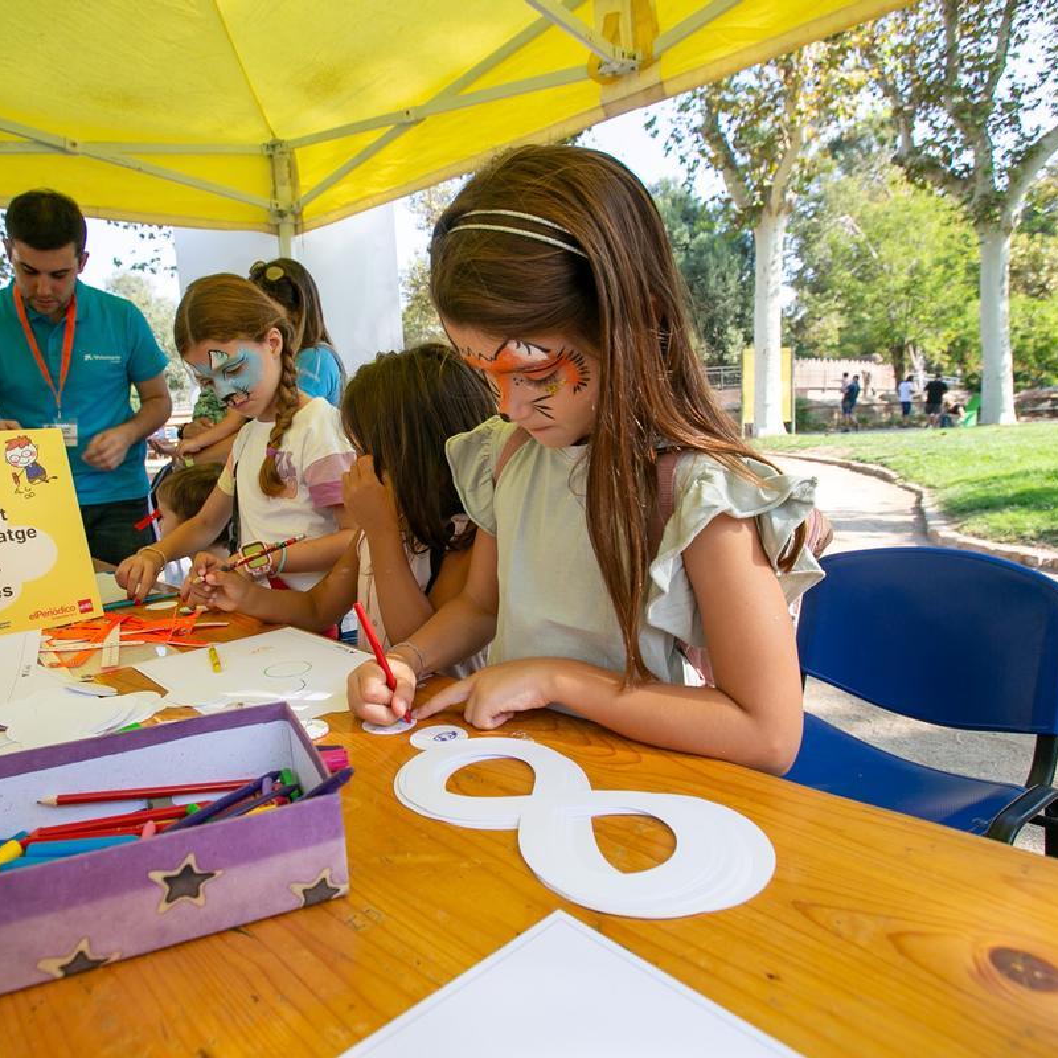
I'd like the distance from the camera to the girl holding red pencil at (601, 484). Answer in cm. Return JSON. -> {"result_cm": 80.6}
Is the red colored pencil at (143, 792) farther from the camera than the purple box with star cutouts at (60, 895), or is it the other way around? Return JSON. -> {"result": "red colored pencil"}
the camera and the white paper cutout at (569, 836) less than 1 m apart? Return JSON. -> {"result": true}
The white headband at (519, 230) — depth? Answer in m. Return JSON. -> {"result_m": 0.789}
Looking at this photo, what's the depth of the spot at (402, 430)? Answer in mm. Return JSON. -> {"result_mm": 1172}
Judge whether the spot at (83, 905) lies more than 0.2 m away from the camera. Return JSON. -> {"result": true}
